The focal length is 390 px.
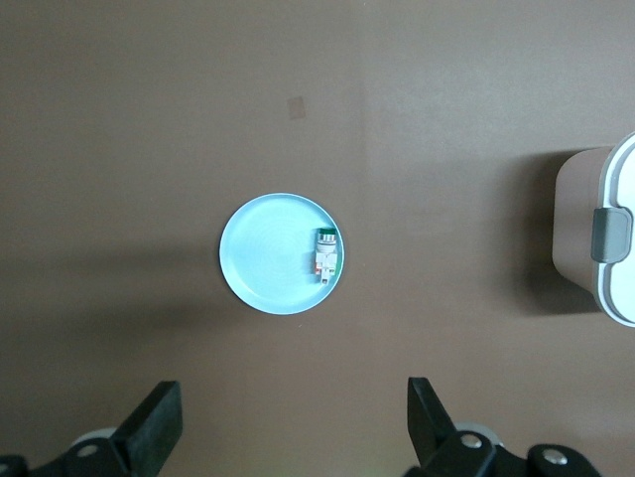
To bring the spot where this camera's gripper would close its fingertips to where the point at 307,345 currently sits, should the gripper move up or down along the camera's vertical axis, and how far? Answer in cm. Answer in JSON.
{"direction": "down", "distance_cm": 10.2}

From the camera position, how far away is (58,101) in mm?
541

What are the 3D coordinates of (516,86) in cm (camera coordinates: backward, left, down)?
(-54.9, -28.2, -22.4)

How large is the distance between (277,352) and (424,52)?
50.0 centimetres

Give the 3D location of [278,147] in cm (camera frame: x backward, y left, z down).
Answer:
(-55.9, 6.2, -13.8)

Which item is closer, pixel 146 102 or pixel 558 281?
pixel 146 102

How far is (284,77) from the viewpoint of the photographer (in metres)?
0.54

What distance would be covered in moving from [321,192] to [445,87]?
0.23 m

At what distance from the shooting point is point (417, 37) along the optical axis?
535 mm

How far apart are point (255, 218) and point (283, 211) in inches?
1.69

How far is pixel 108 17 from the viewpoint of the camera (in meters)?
0.52

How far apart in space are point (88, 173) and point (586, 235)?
686 millimetres

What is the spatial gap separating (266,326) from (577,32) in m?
0.62

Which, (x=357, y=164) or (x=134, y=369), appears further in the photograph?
(x=134, y=369)

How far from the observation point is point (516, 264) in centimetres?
59.8

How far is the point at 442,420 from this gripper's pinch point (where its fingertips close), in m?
0.07

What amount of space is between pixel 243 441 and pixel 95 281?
0.35m

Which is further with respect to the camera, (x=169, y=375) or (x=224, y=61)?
(x=169, y=375)

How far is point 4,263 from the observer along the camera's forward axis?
1.907ft

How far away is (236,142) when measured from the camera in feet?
1.83

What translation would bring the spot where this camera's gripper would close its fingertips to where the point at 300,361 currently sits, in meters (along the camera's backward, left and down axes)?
(-0.457, 0.023, 0.129)

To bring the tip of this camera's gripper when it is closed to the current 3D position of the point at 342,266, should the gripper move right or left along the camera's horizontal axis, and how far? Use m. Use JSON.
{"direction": "right", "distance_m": 0.043}

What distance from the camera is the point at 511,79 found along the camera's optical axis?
54.7 cm

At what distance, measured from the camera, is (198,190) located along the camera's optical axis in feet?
1.86

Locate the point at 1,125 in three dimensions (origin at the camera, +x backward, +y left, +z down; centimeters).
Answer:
(-54.5, 45.6, -16.7)
